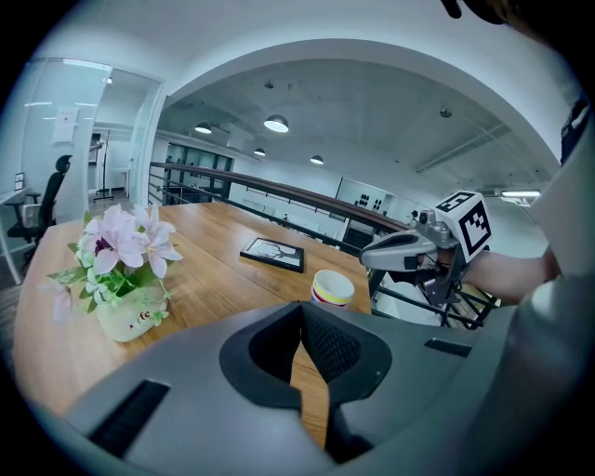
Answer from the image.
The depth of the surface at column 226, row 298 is 26.0cm.
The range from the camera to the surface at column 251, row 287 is 31.4cm.
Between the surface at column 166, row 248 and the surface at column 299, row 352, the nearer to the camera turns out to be the surface at column 166, row 248.
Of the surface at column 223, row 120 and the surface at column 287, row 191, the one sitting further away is the surface at column 223, row 120.
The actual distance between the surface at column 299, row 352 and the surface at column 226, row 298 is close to 17.8cm.
